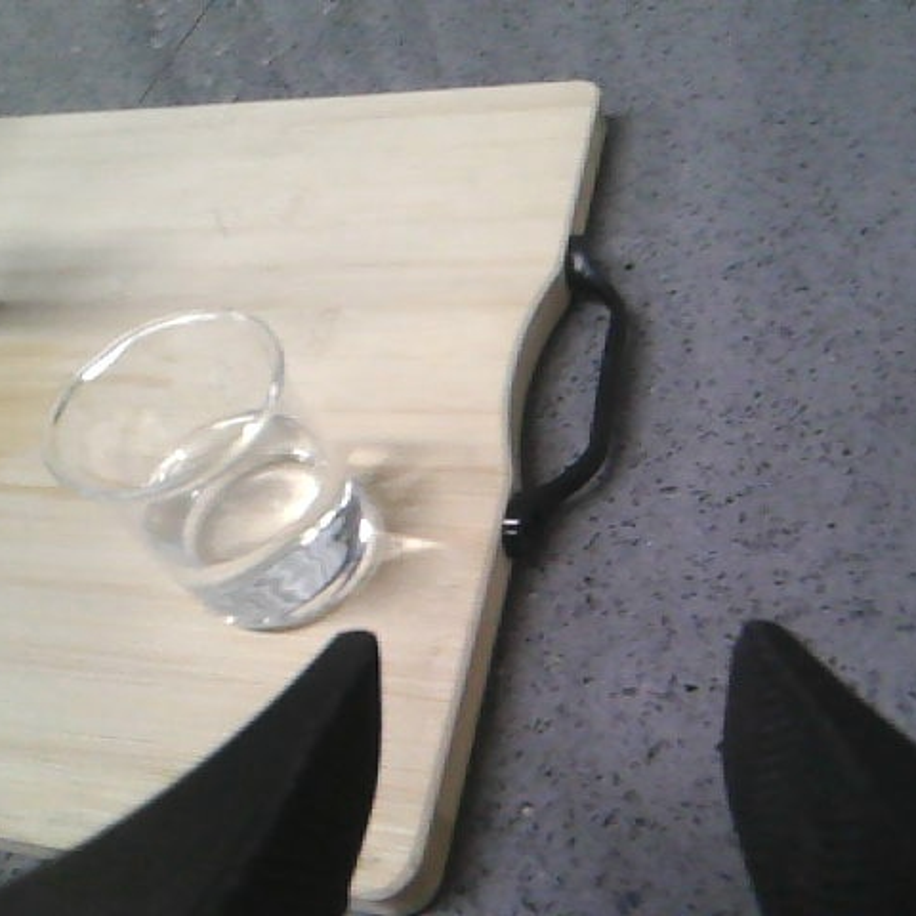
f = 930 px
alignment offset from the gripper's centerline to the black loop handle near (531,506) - left: 0.8 cm, then down: 2.5 cm
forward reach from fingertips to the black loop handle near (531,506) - 11.0 cm
